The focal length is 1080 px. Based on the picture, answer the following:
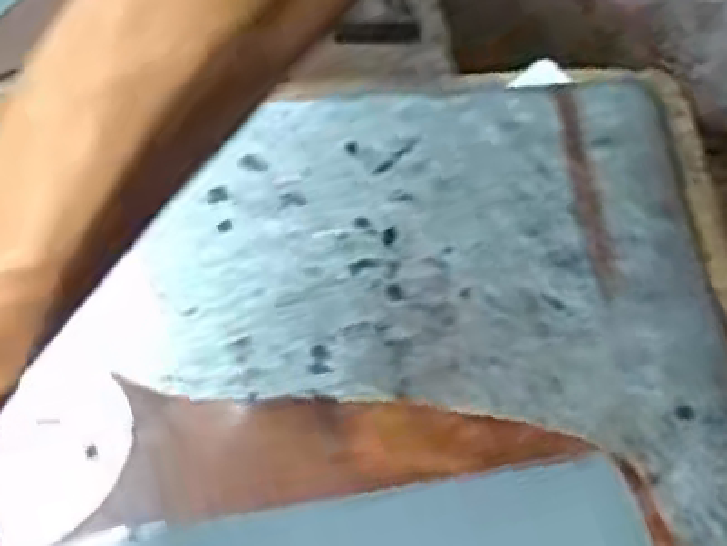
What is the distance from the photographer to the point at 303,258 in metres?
0.530

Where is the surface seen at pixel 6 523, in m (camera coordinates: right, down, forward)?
(-0.146, 0.102, 0.436)

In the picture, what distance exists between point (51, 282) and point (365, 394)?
0.198 meters

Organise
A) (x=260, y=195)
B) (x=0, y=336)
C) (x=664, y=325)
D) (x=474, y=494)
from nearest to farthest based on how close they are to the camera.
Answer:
(x=0, y=336), (x=474, y=494), (x=664, y=325), (x=260, y=195)

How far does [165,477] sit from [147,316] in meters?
0.084

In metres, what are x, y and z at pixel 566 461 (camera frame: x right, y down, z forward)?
(0.084, 0.079, 0.461)

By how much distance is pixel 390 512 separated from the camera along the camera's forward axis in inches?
17.55

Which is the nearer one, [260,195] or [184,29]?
[184,29]

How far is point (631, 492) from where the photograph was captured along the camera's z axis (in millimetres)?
454

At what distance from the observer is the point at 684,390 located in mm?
483

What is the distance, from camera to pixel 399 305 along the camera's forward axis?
51.2 centimetres

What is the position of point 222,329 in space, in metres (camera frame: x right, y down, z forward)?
(-0.066, 0.026, 0.503)

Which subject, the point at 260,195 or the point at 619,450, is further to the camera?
the point at 260,195

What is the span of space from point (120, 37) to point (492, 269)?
9.87 inches

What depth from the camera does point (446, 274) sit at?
1.717ft

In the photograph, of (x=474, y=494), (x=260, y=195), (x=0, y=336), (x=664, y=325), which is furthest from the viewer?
(x=260, y=195)

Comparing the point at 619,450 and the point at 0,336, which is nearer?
the point at 0,336

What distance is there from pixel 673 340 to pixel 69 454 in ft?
0.894

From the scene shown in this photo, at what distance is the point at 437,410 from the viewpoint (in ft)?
1.563

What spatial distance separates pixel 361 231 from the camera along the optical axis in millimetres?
540

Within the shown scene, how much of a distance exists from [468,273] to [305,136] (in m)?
0.119

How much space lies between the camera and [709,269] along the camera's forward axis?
53.4 cm

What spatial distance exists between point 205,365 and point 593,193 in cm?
21.3
